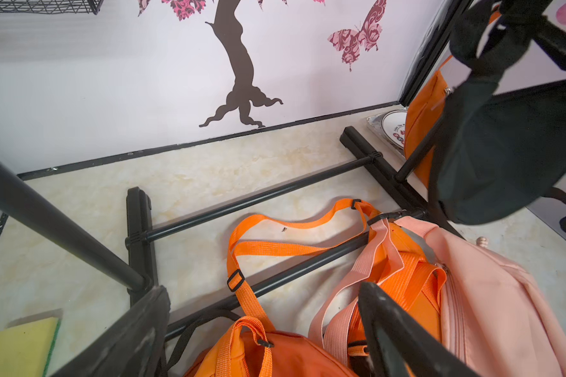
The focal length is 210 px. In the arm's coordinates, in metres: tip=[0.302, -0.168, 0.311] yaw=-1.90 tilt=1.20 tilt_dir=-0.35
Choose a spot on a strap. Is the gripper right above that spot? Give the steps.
Strap: pixel (260, 248)
Spot straight below the gripper: (255, 351)
Gap right in the picture ≈ 0.007 m
Gap up in the picture ≈ 0.152 m
Picture right, in the arm's axes = (cos(yaw), sin(yaw)) = (cos(-1.90), sin(-1.90)) = (-0.323, -0.946)
Picture up, in the arm's axes = (-sin(yaw), cos(yaw)) = (0.946, -0.323)
Move = gap right * picture right + gap up * picture up = 0.007 * (-0.323, -0.946) + 0.152 * (0.946, -0.323) = (0.142, -0.056) m
Goal = tip + move = (0.302, -0.168) + (0.142, -0.056) = (0.444, -0.224) m
Distance to move = sqrt(0.142^2 + (-0.056)^2) = 0.153 m
Lined up (within 0.02 m)? 0.153 >= 0.02, so no
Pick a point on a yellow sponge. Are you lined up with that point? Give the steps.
Yellow sponge: pixel (21, 348)
Spot straight below the gripper: (255, 351)
Gap right in the picture ≈ -0.324 m
Gap up in the picture ≈ 0.010 m
Picture right, in the arm's axes = (cos(yaw), sin(yaw)) = (cos(-1.90), sin(-1.90)) = (-0.323, -0.946)
Picture up, in the arm's axes = (-sin(yaw), cos(yaw)) = (0.946, -0.323)
Move = gap right * picture right + gap up * picture up = -0.324 * (-0.323, -0.946) + 0.010 * (0.946, -0.323) = (0.114, 0.303) m
Goal = tip + move = (0.302, -0.168) + (0.114, 0.303) = (0.416, 0.135) m
Distance to move = sqrt(0.114^2 + 0.303^2) = 0.324 m
Lined up (within 0.02 m)? 0.324 >= 0.02, so no
